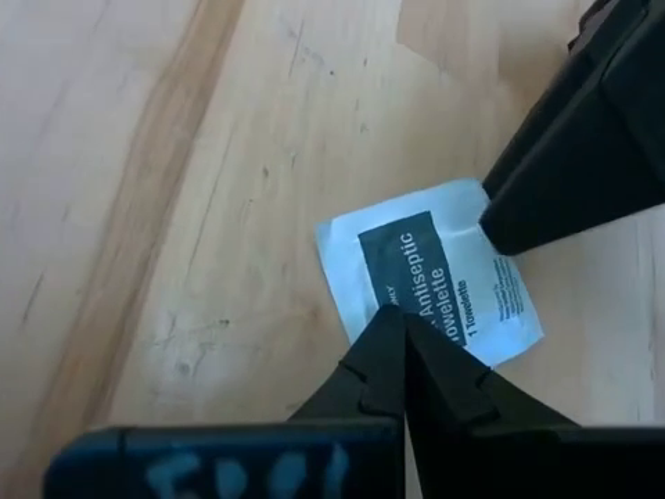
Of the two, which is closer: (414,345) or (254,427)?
(254,427)

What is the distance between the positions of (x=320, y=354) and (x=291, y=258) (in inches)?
0.94

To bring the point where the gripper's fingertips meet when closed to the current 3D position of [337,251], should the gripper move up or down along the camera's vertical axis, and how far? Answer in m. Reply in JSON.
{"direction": "up", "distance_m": 0.020}

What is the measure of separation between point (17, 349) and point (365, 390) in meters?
0.07

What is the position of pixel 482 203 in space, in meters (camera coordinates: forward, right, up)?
(0.121, 0.042, 0.013)

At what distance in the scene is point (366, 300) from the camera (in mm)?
109

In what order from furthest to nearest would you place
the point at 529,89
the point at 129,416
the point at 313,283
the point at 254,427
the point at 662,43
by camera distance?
the point at 529,89 > the point at 313,283 > the point at 129,416 > the point at 662,43 > the point at 254,427

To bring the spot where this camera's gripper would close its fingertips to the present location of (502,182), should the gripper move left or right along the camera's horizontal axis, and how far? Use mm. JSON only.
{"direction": "right", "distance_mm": 27}

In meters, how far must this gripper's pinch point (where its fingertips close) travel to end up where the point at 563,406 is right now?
0.07

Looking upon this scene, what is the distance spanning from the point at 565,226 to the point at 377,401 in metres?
0.07

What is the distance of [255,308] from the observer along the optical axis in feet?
0.34

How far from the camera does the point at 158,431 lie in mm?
37

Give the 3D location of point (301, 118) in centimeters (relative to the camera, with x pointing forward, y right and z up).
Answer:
(11.8, -0.8, 3.4)

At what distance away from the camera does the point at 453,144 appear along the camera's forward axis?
0.14 meters

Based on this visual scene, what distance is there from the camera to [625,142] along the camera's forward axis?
0.08m

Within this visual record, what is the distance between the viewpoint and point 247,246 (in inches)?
4.16

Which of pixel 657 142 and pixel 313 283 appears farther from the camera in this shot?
pixel 313 283

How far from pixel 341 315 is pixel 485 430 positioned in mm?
57

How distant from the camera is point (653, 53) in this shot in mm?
69

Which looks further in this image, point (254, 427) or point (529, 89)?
point (529, 89)

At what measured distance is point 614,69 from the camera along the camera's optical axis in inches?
2.86

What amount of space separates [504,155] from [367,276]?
4.9 centimetres

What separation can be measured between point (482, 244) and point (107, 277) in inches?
3.54

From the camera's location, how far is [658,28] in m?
0.07

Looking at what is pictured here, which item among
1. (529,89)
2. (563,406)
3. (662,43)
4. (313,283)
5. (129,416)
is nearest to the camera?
(662,43)

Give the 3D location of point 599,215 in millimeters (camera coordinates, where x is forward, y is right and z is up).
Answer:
(93, 58, 7)

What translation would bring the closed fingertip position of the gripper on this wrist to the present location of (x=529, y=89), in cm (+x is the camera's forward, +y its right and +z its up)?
(4.9, 5.4, 7.8)
